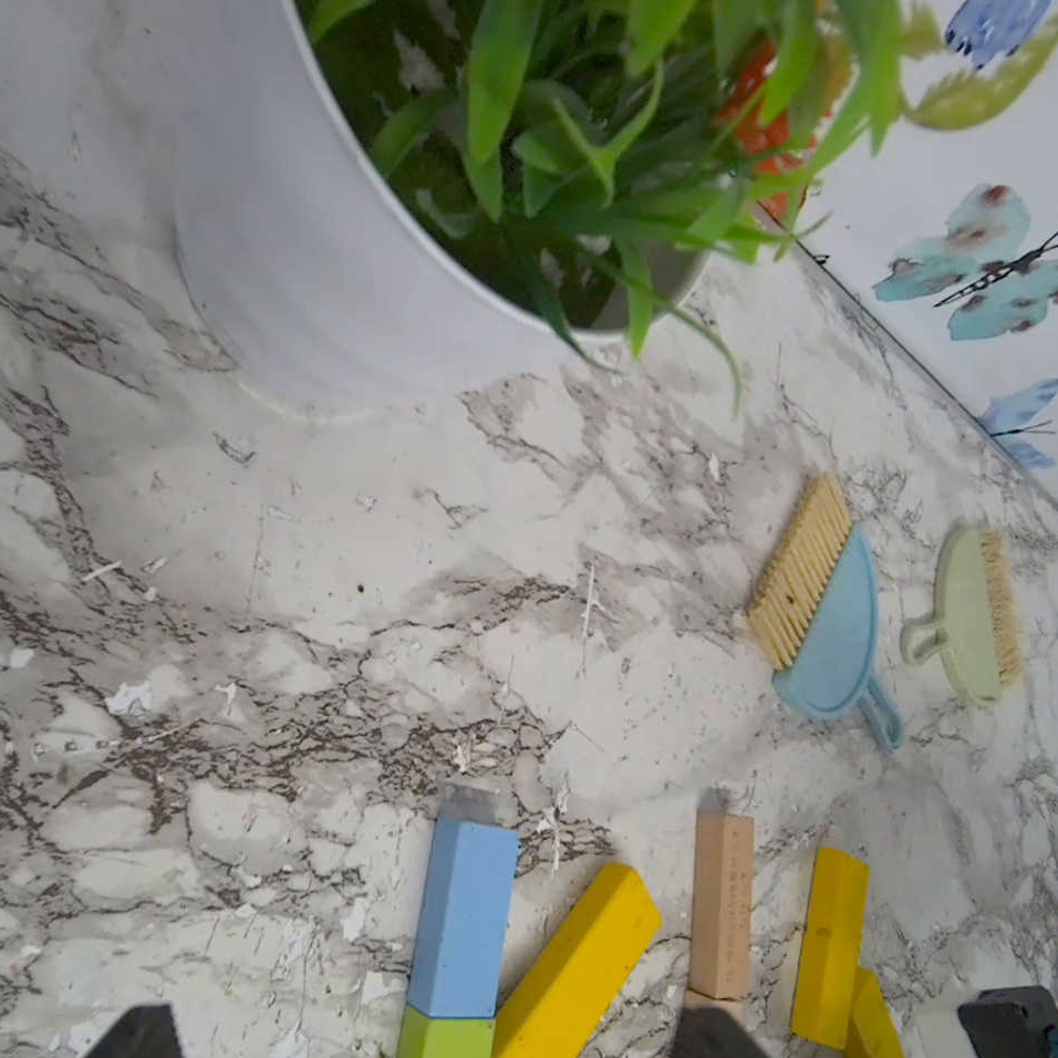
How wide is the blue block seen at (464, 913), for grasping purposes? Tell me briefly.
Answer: Maybe 0.031 meters.
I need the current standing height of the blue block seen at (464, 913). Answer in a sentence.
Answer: It stands 0.016 meters high.
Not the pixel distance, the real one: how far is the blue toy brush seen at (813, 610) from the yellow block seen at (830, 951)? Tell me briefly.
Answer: Estimated: 0.167 meters.
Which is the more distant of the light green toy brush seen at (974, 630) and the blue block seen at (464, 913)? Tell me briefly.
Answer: The light green toy brush.
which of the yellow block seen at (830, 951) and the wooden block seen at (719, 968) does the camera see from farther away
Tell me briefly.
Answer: Farther: the yellow block
